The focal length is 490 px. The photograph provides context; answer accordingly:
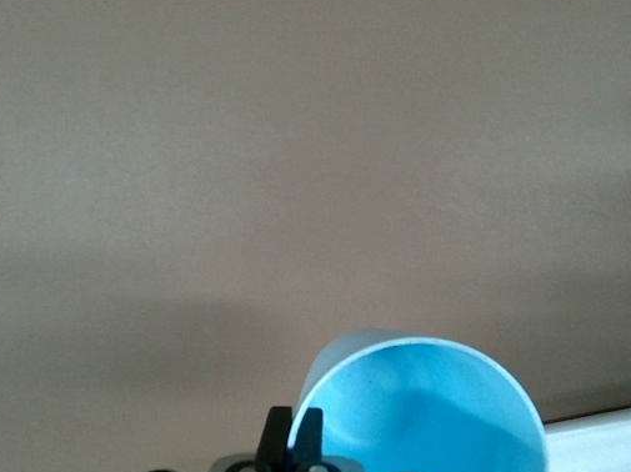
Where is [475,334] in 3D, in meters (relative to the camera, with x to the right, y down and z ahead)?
(0.126, 0.077, 0.374)

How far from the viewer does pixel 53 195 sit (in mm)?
389

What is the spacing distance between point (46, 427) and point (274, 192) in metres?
0.270

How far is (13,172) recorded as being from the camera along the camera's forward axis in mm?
390

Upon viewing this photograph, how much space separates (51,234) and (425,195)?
297 mm

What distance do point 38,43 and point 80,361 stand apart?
9.97 inches

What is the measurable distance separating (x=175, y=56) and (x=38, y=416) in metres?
0.312

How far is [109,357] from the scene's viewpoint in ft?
1.276

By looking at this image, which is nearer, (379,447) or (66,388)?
(379,447)

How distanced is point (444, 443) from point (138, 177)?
1.003ft

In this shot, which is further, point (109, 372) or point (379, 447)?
point (109, 372)

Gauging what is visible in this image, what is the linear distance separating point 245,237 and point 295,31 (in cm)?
16.2

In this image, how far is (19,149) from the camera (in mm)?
390

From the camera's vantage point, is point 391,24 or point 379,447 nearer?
point 379,447

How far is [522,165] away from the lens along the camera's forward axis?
0.371 meters

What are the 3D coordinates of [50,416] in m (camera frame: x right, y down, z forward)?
(-0.218, 0.149, 0.392)

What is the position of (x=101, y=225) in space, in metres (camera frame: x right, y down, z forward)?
(-0.169, -0.008, 0.388)

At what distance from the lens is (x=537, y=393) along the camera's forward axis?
0.372 m

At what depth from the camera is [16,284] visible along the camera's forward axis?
392mm

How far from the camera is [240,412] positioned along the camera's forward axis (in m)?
0.384

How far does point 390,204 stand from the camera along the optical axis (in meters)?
0.376
